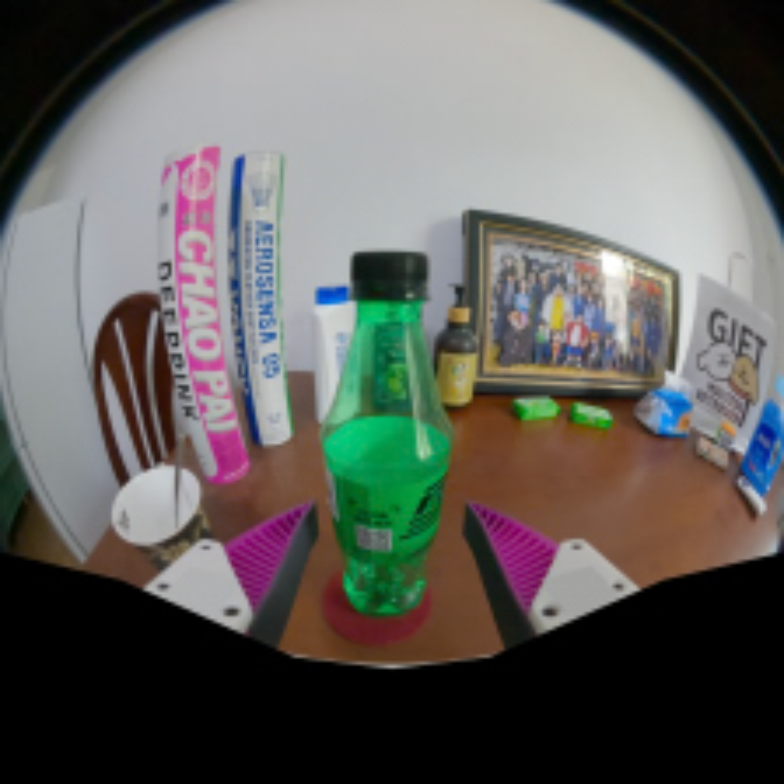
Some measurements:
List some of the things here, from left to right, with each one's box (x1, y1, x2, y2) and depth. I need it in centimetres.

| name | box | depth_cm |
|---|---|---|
| paper cup | [112, 466, 214, 567] | 20.3 |
| pink shuttlecock tube | [158, 147, 248, 483] | 22.2 |
| white bottle | [312, 287, 357, 424] | 41.0 |
| green plastic bottle | [322, 252, 452, 616] | 12.4 |
| red round coaster | [322, 574, 430, 648] | 18.2 |
| brown pump bottle | [434, 284, 480, 406] | 47.5 |
| framed group photo | [462, 210, 679, 396] | 53.5 |
| small green packet | [511, 396, 560, 420] | 49.5 |
| small green packet | [570, 402, 612, 427] | 47.2 |

